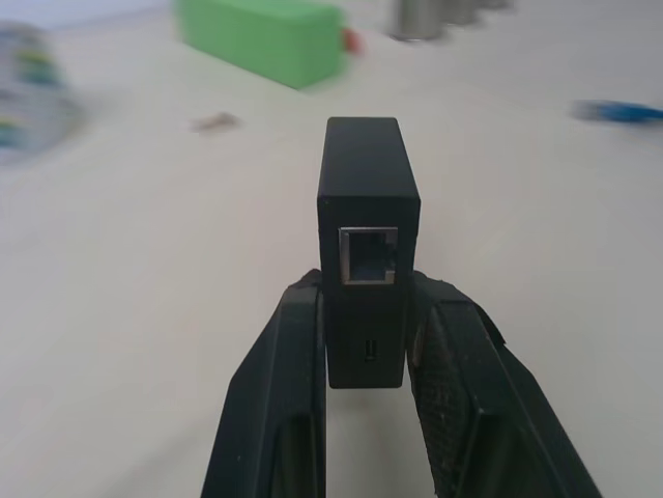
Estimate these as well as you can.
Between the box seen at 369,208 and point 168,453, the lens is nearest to the box seen at 369,208.
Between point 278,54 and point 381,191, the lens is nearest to point 381,191.
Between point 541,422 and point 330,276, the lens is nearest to point 541,422.
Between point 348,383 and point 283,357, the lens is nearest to point 283,357.
